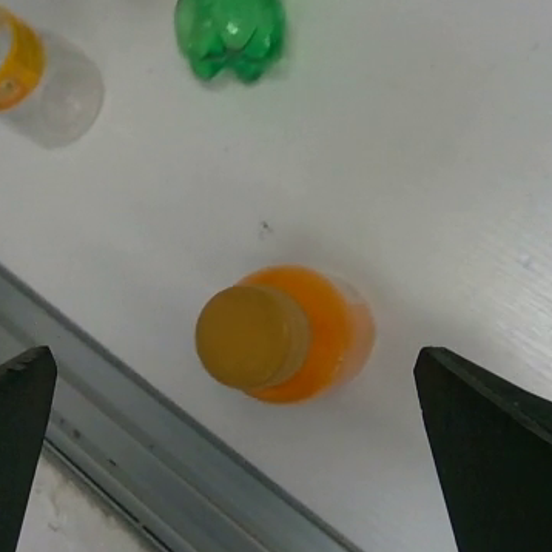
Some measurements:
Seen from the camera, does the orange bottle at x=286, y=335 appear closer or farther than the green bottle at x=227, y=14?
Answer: closer
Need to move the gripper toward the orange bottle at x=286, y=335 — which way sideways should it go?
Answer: right
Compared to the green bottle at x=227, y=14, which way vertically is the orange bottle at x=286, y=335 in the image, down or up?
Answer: down
